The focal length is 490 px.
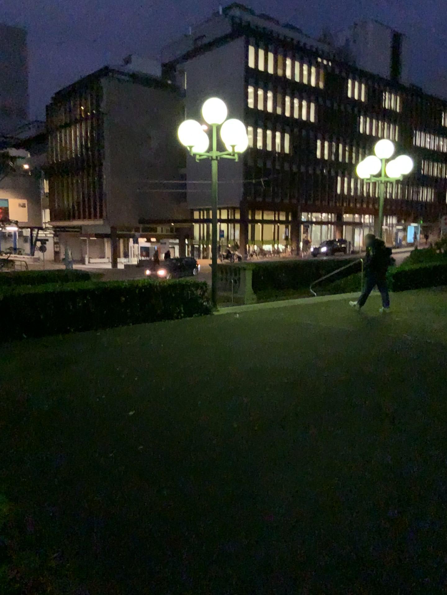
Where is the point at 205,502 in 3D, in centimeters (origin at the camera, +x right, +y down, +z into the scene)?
(-11, 127, 296)

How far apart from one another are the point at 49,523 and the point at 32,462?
83 cm

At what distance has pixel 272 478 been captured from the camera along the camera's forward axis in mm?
3227

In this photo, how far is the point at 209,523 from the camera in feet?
9.02

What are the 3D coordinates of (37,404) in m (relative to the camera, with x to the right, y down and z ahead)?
(-1.73, 1.06, 4.61)

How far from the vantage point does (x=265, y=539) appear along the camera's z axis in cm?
260

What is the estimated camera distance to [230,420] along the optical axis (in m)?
4.24

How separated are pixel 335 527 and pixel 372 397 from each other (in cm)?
234

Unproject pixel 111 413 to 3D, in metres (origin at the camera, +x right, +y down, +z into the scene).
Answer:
(-0.98, 1.09, 4.39)

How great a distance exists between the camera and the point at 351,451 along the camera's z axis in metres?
3.66

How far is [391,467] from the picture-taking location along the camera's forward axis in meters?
3.40

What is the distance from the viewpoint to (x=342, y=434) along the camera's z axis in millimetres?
3961

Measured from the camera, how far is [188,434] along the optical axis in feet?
13.0

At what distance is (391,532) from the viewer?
8.74 feet
